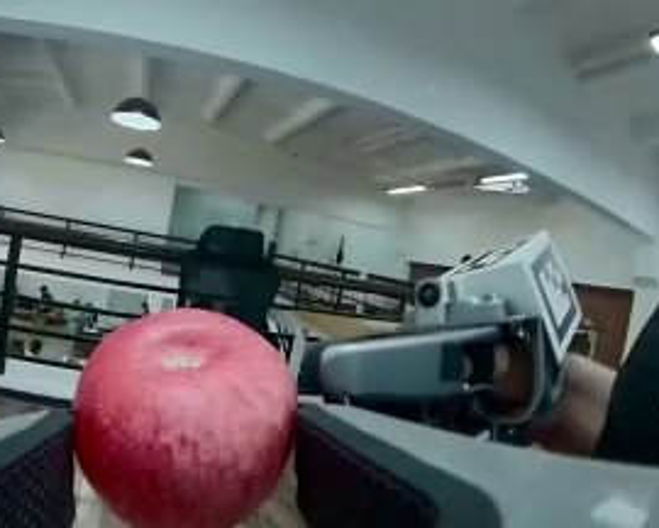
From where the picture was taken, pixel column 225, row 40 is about 6.3 ft away.
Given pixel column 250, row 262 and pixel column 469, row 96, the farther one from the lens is pixel column 469, row 96.
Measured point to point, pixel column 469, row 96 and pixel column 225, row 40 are 6.7 ft apart.
